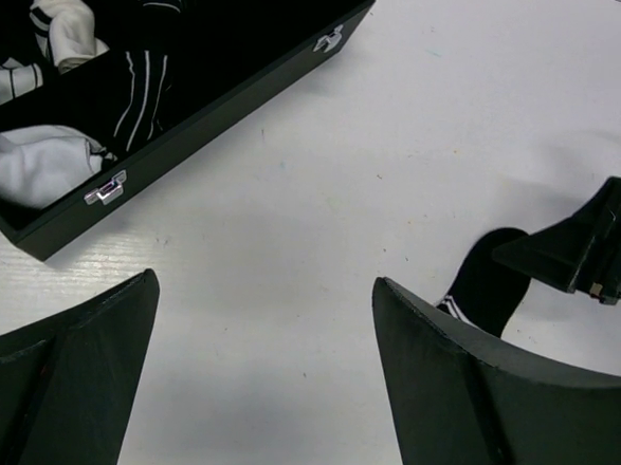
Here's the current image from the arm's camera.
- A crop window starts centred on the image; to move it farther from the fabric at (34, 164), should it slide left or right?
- Right
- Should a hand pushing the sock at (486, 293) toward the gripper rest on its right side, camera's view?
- Yes
